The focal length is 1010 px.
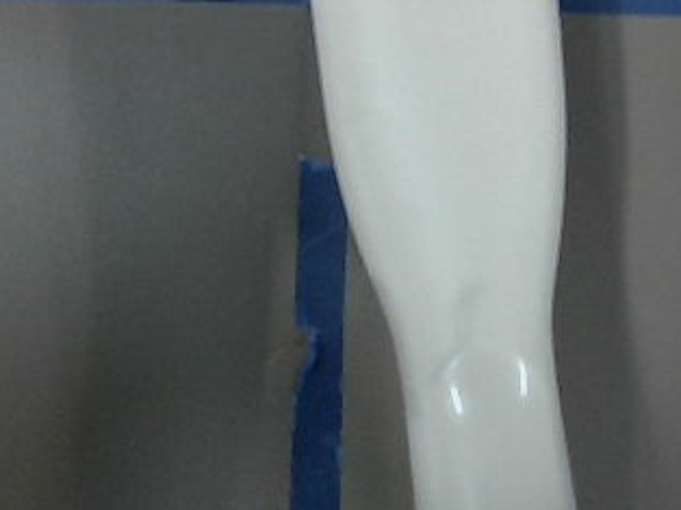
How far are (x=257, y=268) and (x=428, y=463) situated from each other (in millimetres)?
58

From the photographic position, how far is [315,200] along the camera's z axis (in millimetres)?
204

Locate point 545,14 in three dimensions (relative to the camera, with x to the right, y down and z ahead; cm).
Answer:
(3.3, -3.8, 15.7)

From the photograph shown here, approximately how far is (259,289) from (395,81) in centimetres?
6.5

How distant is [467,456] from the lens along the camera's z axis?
16.6cm

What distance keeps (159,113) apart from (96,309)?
41mm

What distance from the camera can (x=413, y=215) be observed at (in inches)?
6.28

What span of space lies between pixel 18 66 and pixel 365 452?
0.104 metres

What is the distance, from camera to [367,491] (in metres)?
0.205

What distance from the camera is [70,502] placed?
209 millimetres

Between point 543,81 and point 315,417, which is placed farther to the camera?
point 315,417

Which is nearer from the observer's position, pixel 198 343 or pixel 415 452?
pixel 415 452

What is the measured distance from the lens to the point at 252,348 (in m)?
0.206

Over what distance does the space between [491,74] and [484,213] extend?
22 mm

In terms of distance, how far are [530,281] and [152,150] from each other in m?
0.085

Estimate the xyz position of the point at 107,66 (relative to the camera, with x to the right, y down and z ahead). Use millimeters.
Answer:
(-47, -38, 206)

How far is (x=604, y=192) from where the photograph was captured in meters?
0.201

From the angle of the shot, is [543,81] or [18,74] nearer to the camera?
[543,81]

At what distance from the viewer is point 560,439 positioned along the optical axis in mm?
173

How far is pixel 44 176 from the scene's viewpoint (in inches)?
8.18

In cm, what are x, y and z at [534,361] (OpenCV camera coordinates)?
(3.2, 1.8, 16.6)
